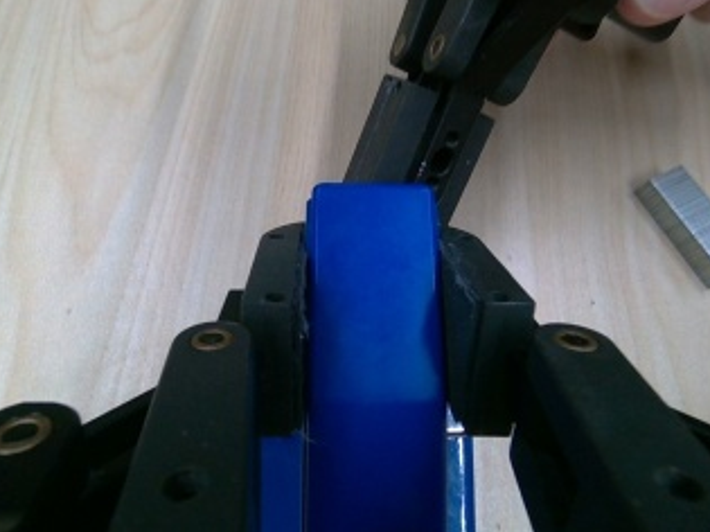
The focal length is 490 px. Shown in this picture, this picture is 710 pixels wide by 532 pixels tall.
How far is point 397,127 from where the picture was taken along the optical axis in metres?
0.107

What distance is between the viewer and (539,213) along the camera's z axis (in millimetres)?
155

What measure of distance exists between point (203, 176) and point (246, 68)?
4.5 centimetres

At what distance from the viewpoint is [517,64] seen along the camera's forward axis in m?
0.099

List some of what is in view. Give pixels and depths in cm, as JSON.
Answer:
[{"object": "glossy blue plastic stapler", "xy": [373, 334], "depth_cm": 7.7}]

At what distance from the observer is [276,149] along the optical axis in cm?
15.9

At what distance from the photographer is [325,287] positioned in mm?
78

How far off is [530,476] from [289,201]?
106 millimetres

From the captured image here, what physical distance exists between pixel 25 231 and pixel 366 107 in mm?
115

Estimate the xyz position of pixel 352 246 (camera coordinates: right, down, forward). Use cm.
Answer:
(0.0, -0.3, 8.0)

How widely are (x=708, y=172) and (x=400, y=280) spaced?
139 mm

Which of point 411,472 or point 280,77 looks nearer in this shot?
point 411,472

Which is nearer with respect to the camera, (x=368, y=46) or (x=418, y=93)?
(x=418, y=93)

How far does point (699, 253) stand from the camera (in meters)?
0.146

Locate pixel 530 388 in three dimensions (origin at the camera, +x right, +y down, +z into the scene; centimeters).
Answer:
(2.5, 1.7, 7.0)

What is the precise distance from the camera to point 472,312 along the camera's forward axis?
7.0 cm

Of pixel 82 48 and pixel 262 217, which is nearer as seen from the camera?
pixel 262 217

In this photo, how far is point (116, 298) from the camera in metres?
0.139
